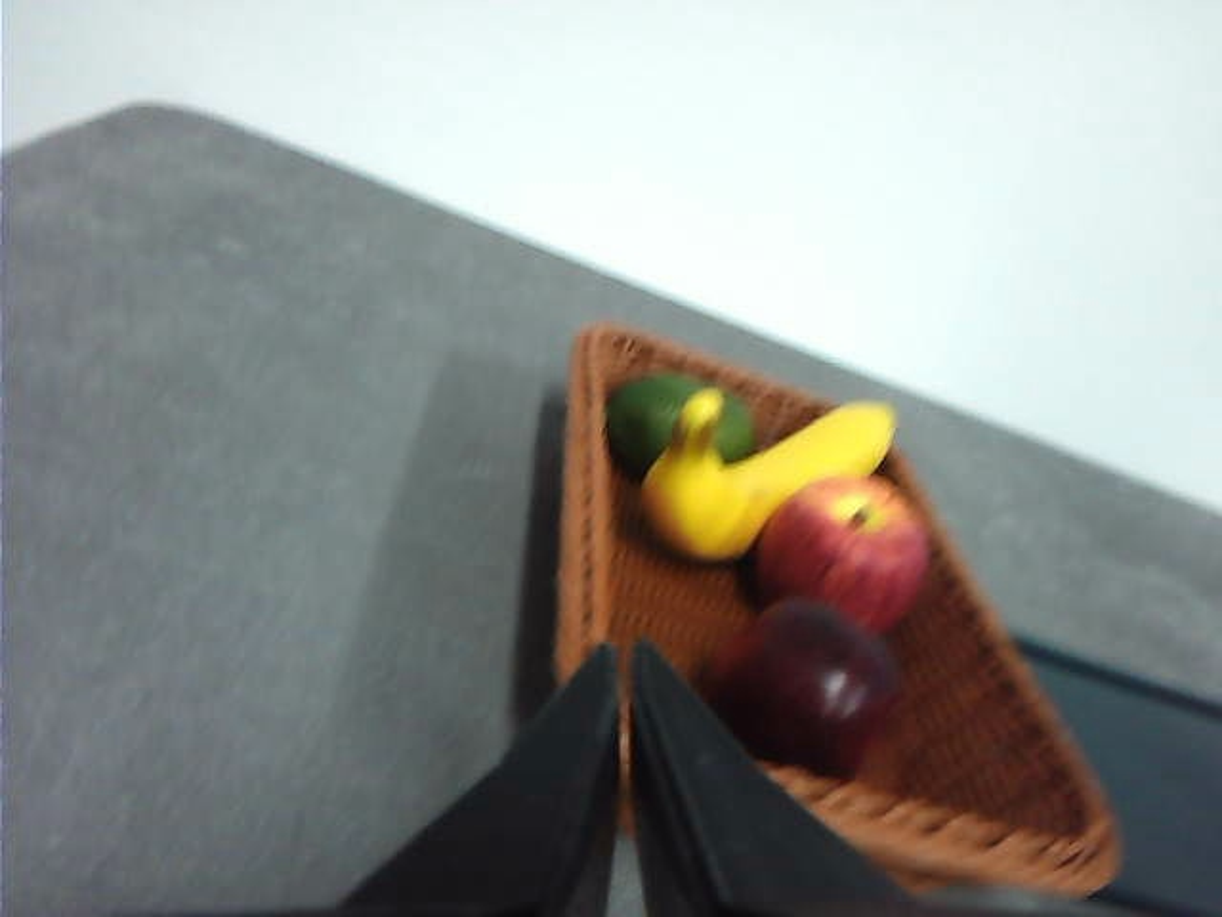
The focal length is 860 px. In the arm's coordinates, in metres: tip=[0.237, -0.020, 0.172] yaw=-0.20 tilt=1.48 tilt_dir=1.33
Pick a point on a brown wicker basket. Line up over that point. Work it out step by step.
Brown wicker basket: pixel (993, 805)
Where the gripper would land: below the picture
Gap right in the picture ≈ 0.185 m
Gap up in the picture ≈ 0.128 m
Picture right, in the arm's axes = (cos(yaw), sin(yaw)) = (cos(-0.20), sin(-0.20)) = (0.980, -0.199)
Picture up, in the arm's axes = (-sin(yaw), cos(yaw)) = (0.199, 0.980)
Move = gap right × picture right + gap up × picture up = 0.185 × (0.980, -0.199) + 0.128 × (0.199, 0.980) = (0.207, 0.089) m
Target = tip + move = (0.237, -0.020) + (0.207, 0.089) = (0.444, 0.069) m
Length of the move = √(0.207² + 0.089²) = 0.225 m
Lined up to begin with (within 0.02 m)? 0.225 ≥ 0.02, so no
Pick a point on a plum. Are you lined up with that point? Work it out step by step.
Plum: pixel (812, 681)
Where the gripper would land: below the picture
Gap right in the picture ≈ 0.098 m
Gap up in the picture ≈ 0.127 m
Picture right, in the arm's axes = (cos(yaw), sin(yaw)) = (cos(-0.20), sin(-0.20)) = (0.980, -0.199)
Picture up, in the arm's axes = (-sin(yaw), cos(yaw)) = (0.199, 0.980)
Move = gap right × picture right + gap up × picture up = 0.098 × (0.980, -0.199) + 0.127 × (0.199, 0.980) = (0.121, 0.105) m
Target = tip + move = (0.237, -0.020) + (0.121, 0.105) = (0.358, 0.085) m
Length of the move = √(0.121² + 0.105²) = 0.160 m
Lined up (within 0.02 m)? 0.160 ≥ 0.02, so no
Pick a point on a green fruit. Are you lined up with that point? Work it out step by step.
Green fruit: pixel (659, 413)
Where the gripper would land: below the picture
Gap right in the picture ≈ 0.047 m
Gap up in the picture ≈ 0.291 m
Picture right, in the arm's axes = (cos(yaw), sin(yaw)) = (cos(-0.20), sin(-0.20)) = (0.980, -0.199)
Picture up, in the arm's axes = (-sin(yaw), cos(yaw)) = (0.199, 0.980)
Move = gap right × picture right + gap up × picture up = 0.047 × (0.980, -0.199) + 0.291 × (0.199, 0.980) = (0.104, 0.276) m
Target = tip + move = (0.237, -0.020) + (0.104, 0.276) = (0.341, 0.256) m
Length of the move = √(0.104² + 0.276²) = 0.295 m
Lined up (within 0.02 m)? 0.295 ≥ 0.02, so no
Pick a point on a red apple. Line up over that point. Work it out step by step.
Red apple: pixel (844, 547)
Where the gripper would land: below the picture
Gap right in the picture ≈ 0.123 m
Gap up in the picture ≈ 0.204 m
Picture right, in the arm's axes = (cos(yaw), sin(yaw)) = (cos(-0.20), sin(-0.20)) = (0.980, -0.199)
Picture up, in the arm's axes = (-sin(yaw), cos(yaw)) = (0.199, 0.980)
Move = gap right × picture right + gap up × picture up = 0.123 × (0.980, -0.199) + 0.204 × (0.199, 0.980) = (0.161, 0.175) m
Target = tip + move = (0.237, -0.020) + (0.161, 0.175) = (0.398, 0.155) m
Length of the move = √(0.161² + 0.175²) = 0.238 m
Lined up to begin with (within 0.02 m)? 0.238 ≥ 0.02, so no
